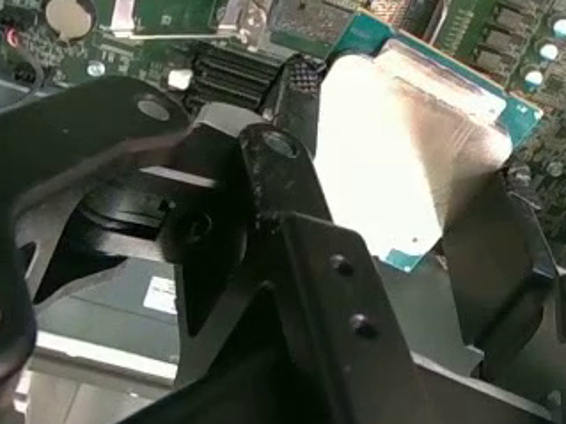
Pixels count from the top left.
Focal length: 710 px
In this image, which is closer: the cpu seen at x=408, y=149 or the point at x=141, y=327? The cpu seen at x=408, y=149 sits closer.
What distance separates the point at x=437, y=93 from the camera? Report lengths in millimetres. 138 mm or so.
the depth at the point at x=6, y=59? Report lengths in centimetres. About 33.7 cm.
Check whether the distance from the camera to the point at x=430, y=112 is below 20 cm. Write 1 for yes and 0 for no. 1
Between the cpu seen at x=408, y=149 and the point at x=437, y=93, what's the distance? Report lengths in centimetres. Straight line: 1.3 cm.
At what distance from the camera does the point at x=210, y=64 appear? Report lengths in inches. 12.8 in from the camera.
